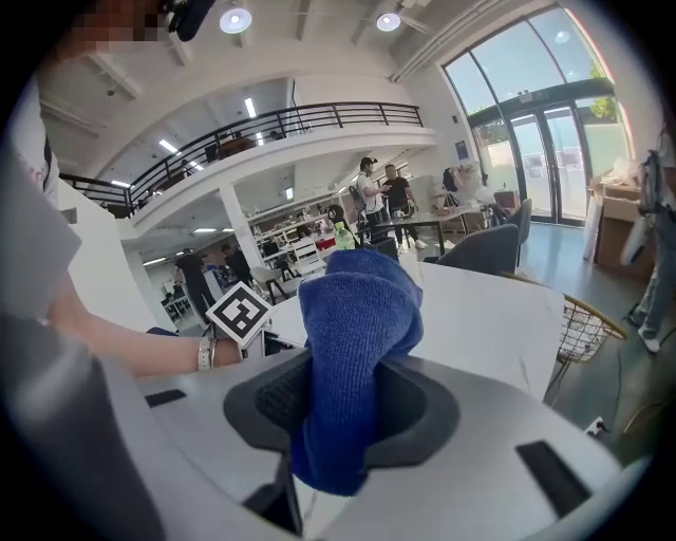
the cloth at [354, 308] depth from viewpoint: 3 in
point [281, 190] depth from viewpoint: 182 in
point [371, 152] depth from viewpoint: 142 in
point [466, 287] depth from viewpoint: 13 in
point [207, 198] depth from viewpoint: 114 in
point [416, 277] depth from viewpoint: 19 in
